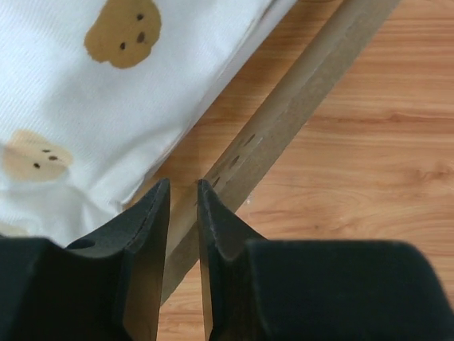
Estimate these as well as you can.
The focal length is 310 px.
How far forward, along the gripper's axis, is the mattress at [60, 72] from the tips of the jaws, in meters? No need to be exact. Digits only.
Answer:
0.03
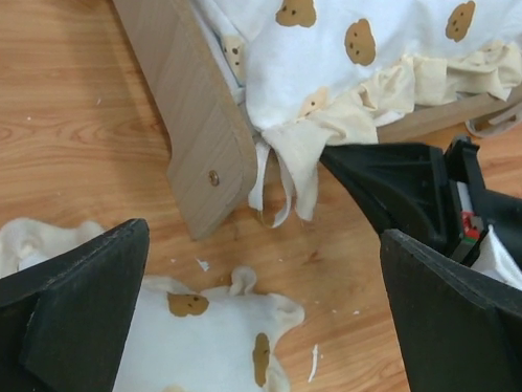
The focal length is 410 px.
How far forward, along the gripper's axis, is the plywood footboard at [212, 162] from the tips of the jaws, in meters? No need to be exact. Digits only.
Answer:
0.12
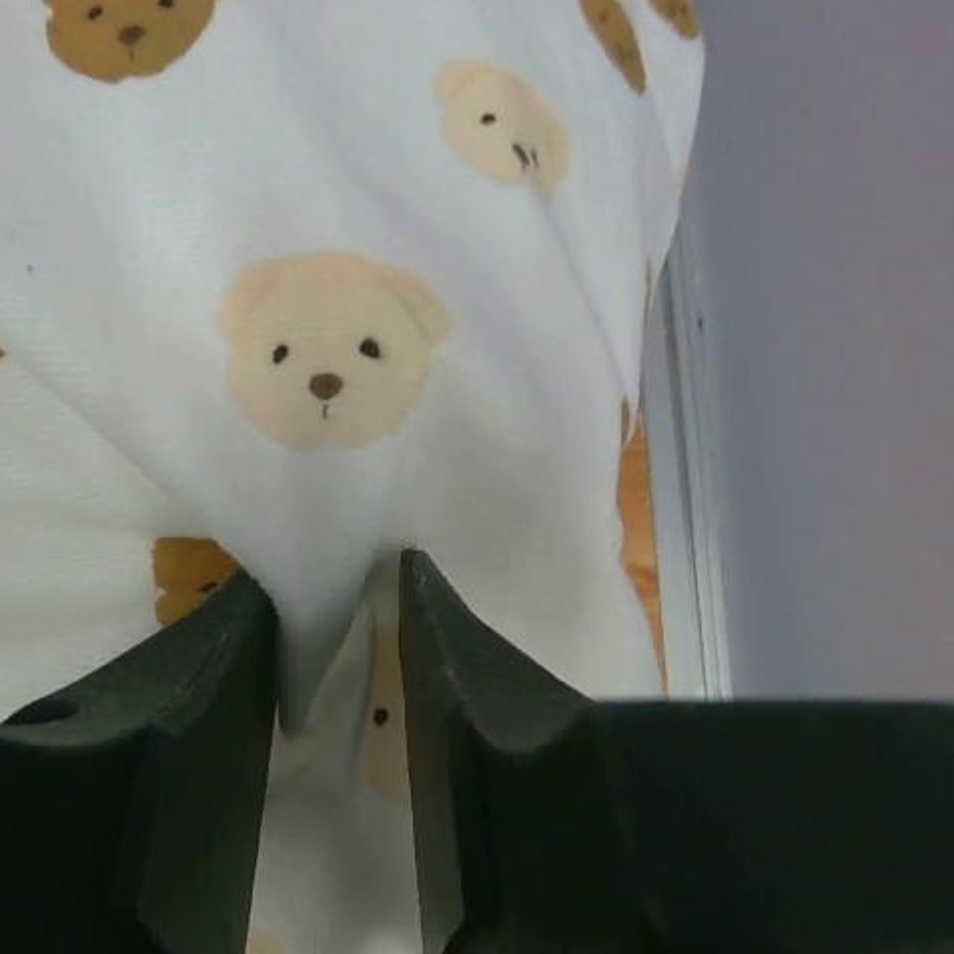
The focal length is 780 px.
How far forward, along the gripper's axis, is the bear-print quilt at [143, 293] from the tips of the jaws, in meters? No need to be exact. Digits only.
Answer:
0.02
